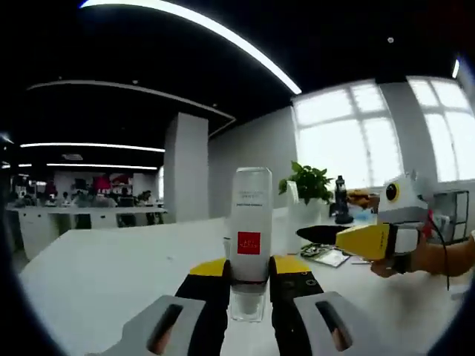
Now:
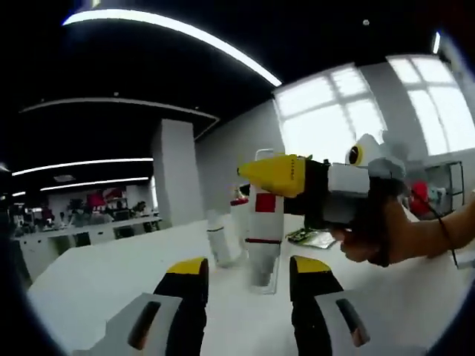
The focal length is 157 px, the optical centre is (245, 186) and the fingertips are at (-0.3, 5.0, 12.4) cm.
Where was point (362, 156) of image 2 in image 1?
[399, 193]
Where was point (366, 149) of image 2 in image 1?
[402, 187]
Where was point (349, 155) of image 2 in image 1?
[386, 191]
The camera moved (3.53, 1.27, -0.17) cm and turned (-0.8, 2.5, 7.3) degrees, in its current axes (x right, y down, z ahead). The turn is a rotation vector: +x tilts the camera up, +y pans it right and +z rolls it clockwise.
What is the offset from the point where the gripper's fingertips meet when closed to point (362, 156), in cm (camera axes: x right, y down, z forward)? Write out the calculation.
Same point in image 1: (399, 193)
Lens distortion: too large to triangulate
Estimated depth ~ 13.6 cm
Right of the camera ~ 13.0 cm
Down from the camera ~ -3.4 cm
From the fingertips = (right, down, depth) - fingertips = (13.0, -3.4, 13.6) - (-0.3, 5.0, 12.4) = (13.3, -8.4, 1.2) cm
Would the fingertips close on that exact spot? no
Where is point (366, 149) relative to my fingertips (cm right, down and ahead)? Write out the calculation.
Same point in image 1: (402, 187)
Lens distortion: too large to triangulate
Estimated depth ~ 13.2 cm
Right of the camera ~ 13.3 cm
Down from the camera ~ -4.1 cm
From the fingertips = (right, down, depth) - fingertips = (13.3, -4.1, 13.2) - (-0.3, 5.0, 12.4) = (13.6, -9.1, 0.8) cm
Would the fingertips close on that exact spot? no
